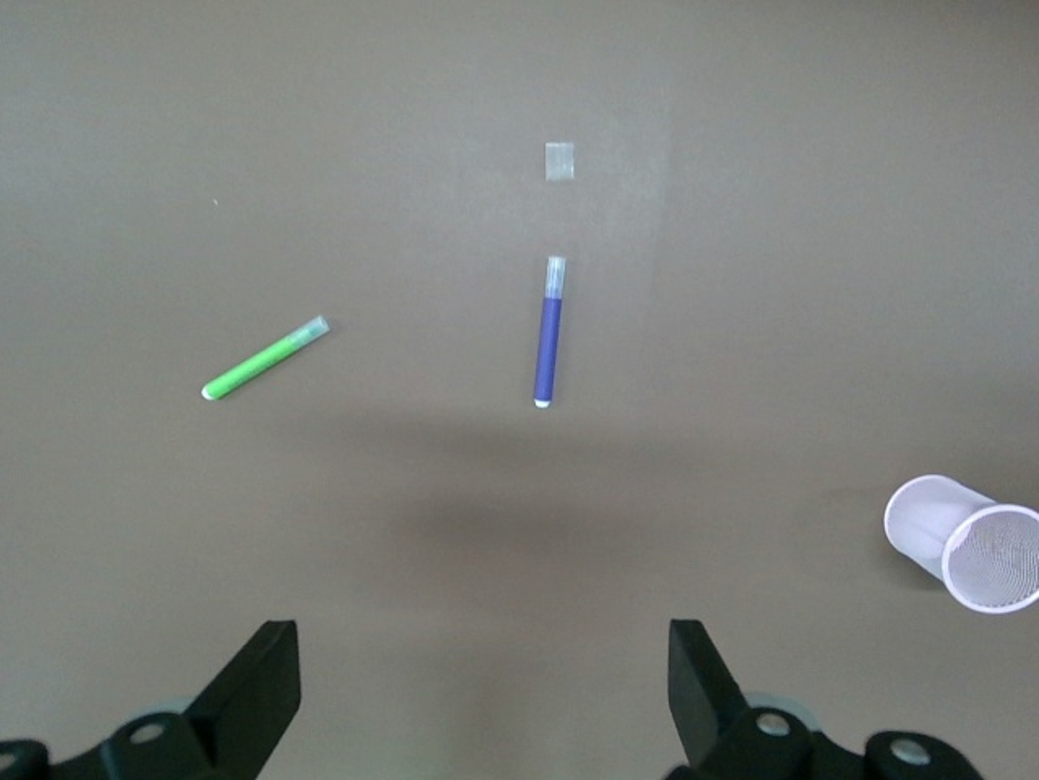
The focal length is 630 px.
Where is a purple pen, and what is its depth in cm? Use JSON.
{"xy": [557, 264], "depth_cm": 54.8}
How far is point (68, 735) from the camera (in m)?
0.643
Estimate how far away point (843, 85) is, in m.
0.518
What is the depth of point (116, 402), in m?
0.584
